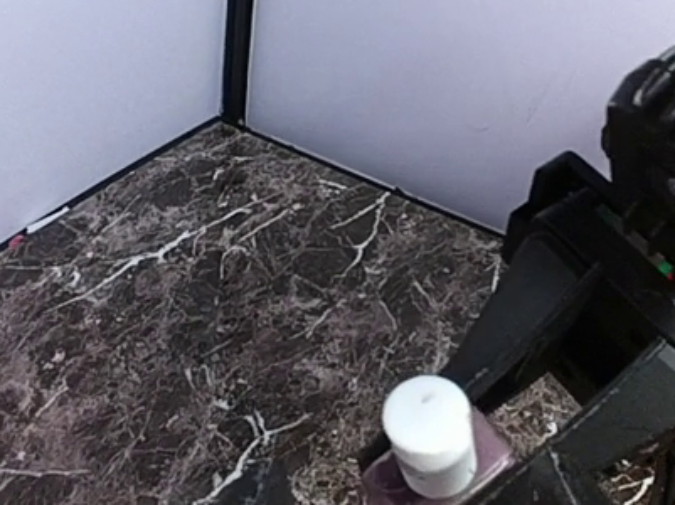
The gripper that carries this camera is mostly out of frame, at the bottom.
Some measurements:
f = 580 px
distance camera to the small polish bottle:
4 in
